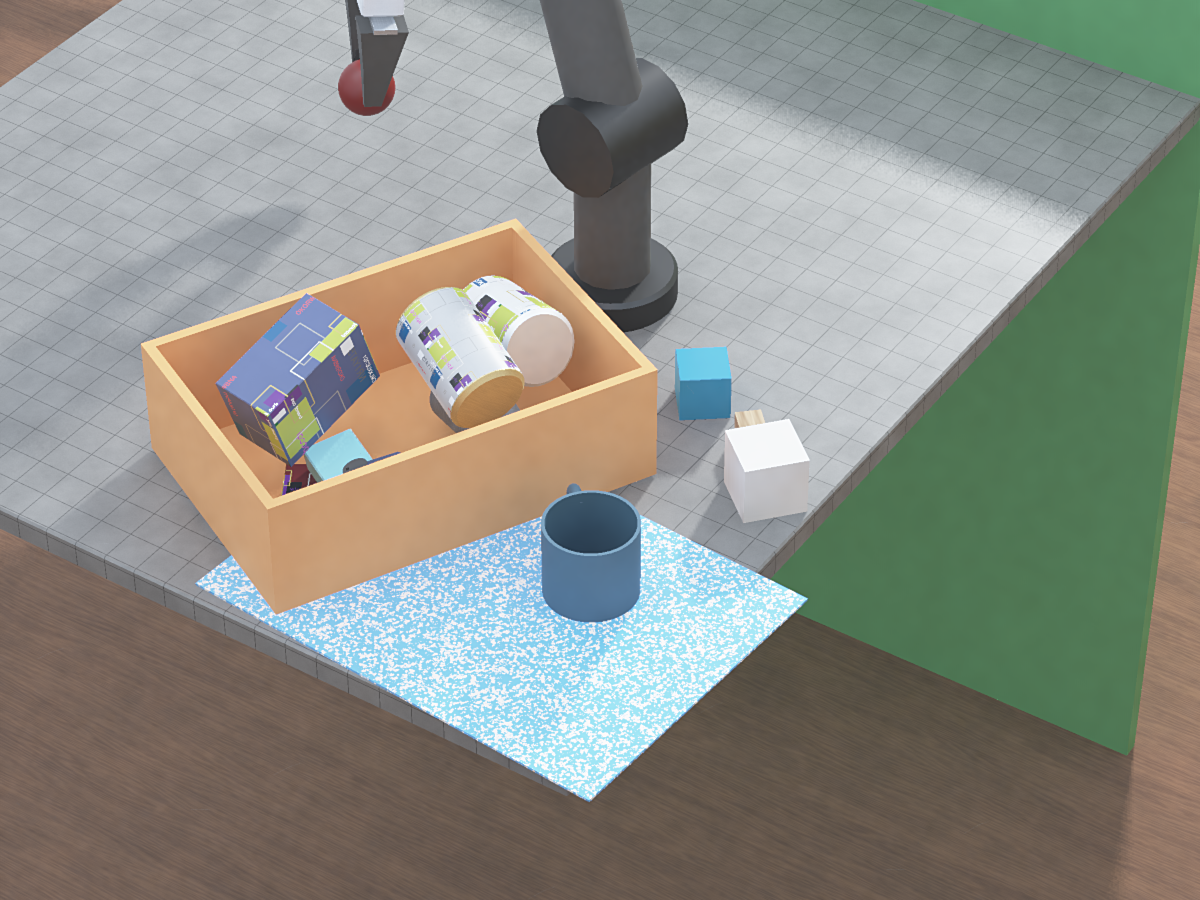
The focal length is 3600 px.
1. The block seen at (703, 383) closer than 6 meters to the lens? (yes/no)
Yes
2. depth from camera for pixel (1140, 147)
3.64 meters
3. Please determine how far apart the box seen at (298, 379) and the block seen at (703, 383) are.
0.39 meters
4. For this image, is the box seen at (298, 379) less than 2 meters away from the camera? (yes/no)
No
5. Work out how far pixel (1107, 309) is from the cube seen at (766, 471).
0.89 meters
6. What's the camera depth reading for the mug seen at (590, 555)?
3.05 meters
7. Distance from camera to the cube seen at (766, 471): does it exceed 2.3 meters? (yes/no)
Yes
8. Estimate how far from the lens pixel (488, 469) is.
3.13 meters
